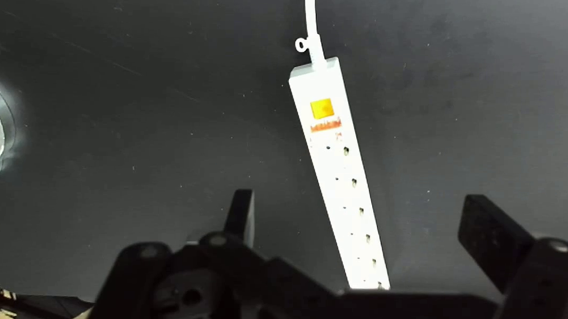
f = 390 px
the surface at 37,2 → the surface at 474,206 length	46 centimetres
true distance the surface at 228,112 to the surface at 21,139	29 centimetres
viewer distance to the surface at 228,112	44 centimetres
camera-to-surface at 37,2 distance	41 centimetres
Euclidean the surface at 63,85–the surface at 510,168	52 centimetres
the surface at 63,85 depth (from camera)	46 centimetres
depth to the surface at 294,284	9 centimetres
